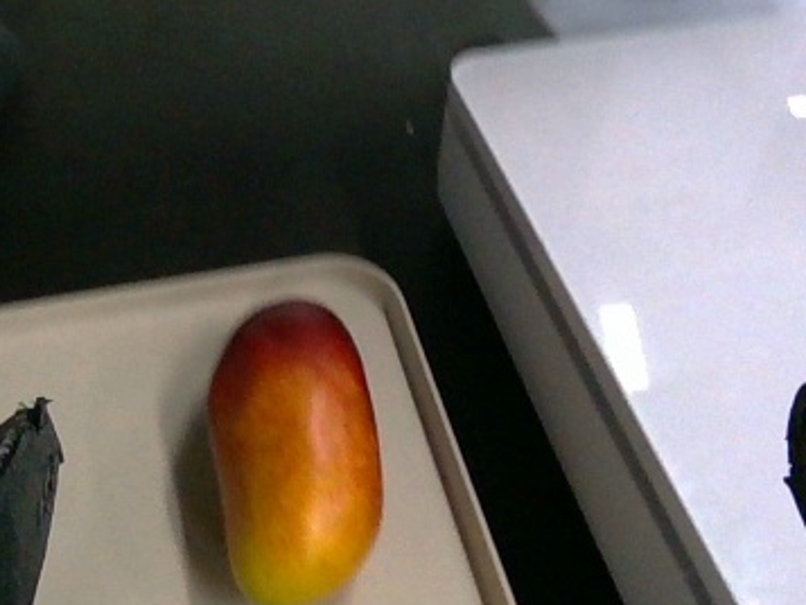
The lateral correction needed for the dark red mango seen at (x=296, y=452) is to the left.
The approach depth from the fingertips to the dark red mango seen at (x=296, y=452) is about 14.8 cm.
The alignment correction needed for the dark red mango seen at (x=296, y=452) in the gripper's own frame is 2.1 cm left and 15.6 cm down.
